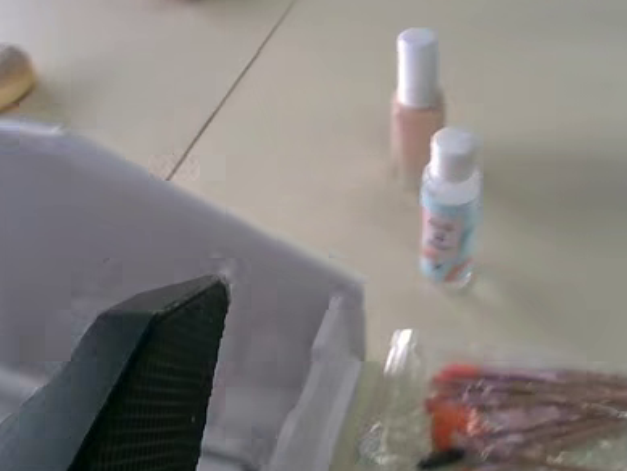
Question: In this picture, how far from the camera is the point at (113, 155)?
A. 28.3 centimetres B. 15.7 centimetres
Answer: A

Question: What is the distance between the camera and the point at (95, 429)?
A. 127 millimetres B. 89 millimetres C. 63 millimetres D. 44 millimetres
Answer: C

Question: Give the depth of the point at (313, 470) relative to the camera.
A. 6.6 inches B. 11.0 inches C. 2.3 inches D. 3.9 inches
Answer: B

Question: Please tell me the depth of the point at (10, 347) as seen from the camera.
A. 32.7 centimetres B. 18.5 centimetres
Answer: A

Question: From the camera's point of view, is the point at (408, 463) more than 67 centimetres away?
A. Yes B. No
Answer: B

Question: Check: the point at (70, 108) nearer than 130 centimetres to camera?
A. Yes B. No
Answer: A

